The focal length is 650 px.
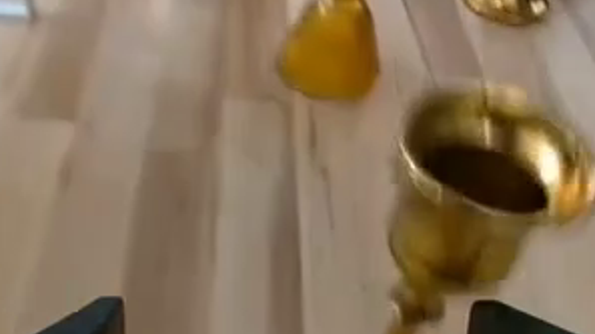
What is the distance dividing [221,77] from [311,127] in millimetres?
75

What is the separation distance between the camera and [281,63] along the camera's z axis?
0.449 metres

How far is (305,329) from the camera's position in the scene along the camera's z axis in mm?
320

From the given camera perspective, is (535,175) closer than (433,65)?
Yes

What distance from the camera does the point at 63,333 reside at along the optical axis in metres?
0.086

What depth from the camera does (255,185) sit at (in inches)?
15.18

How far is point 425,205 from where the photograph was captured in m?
0.102

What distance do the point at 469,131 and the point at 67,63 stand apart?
1.272ft

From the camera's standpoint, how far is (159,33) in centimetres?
47.9

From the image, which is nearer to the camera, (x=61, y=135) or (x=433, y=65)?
(x=61, y=135)

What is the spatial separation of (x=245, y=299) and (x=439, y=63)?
25.8 centimetres

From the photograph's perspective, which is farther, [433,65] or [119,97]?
[433,65]

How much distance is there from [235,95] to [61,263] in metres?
0.171

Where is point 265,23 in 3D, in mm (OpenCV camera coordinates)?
(-26, -109, 506)

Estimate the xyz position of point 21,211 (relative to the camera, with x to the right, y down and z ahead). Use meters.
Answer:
(-0.153, 0.024, 0.347)

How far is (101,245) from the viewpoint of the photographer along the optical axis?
1.110 feet

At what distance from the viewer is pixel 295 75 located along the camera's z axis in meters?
0.441
